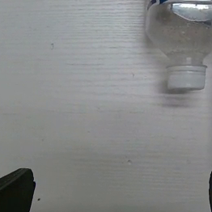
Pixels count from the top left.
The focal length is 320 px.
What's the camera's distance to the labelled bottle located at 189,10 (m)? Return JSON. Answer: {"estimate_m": 0.225}
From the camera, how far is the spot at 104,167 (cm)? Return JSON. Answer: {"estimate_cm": 28.9}
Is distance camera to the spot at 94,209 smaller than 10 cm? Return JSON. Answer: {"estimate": false}
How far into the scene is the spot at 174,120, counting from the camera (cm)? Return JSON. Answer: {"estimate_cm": 28.6}
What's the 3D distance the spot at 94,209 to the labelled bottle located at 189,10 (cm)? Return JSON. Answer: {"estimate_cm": 18.8}
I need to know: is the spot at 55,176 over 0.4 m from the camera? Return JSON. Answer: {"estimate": false}
